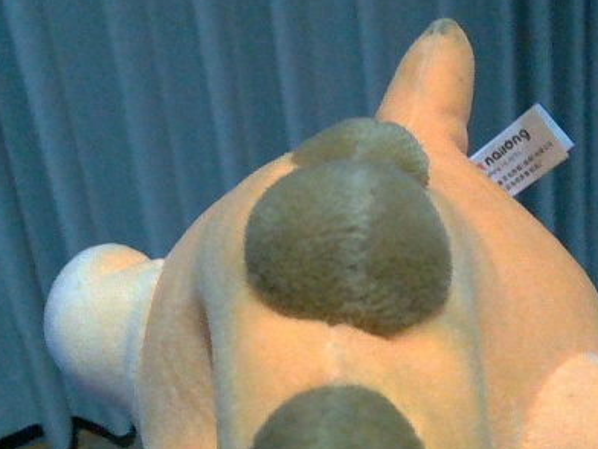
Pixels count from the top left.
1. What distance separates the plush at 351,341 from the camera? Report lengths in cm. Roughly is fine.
roughly 7cm
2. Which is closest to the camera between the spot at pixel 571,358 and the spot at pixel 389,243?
the spot at pixel 389,243
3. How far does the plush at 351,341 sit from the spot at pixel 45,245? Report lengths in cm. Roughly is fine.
roughly 100cm
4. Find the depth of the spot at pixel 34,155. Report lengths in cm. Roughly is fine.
roughly 94cm
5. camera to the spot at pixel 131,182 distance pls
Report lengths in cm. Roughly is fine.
roughly 100cm
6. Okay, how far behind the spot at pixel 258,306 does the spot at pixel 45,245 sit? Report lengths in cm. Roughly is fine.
roughly 90cm
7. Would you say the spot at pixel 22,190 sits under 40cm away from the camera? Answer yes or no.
no
